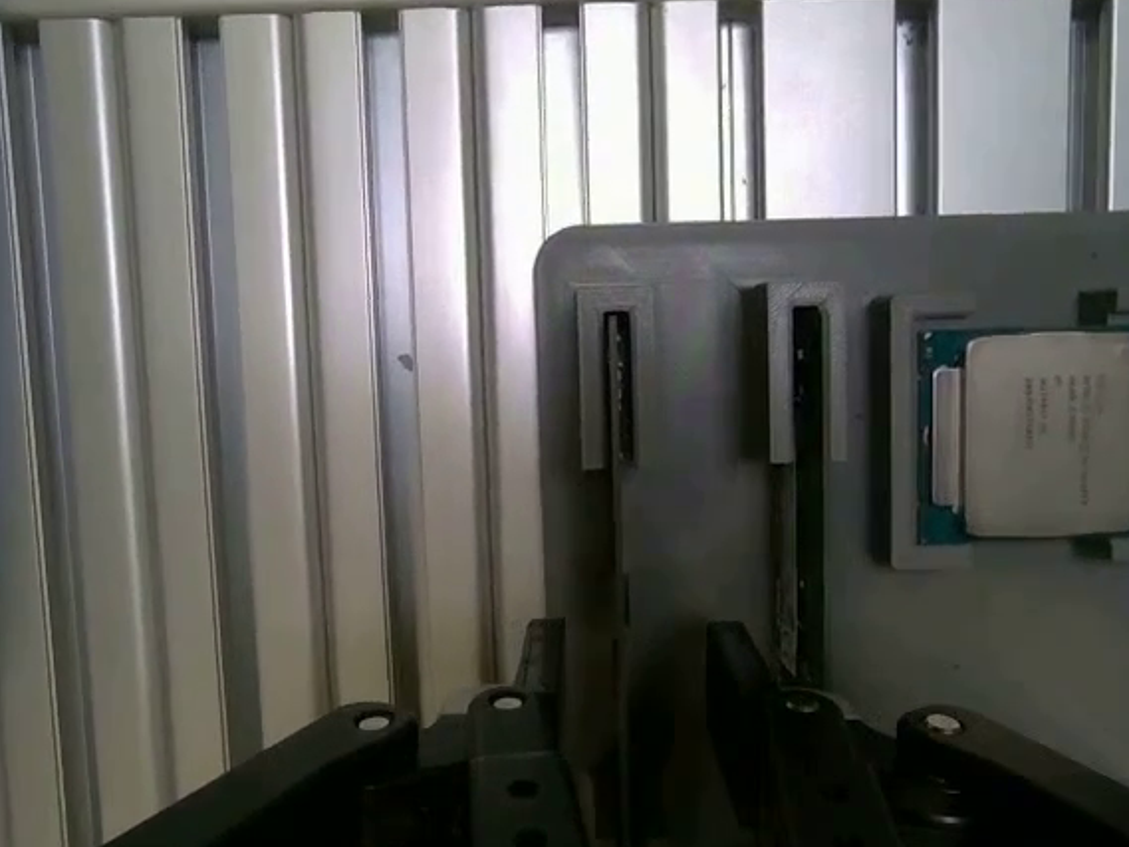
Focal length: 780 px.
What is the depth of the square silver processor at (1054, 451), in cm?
16.1
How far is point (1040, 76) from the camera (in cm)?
17.6
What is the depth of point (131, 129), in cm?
17.8
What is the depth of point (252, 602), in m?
0.186
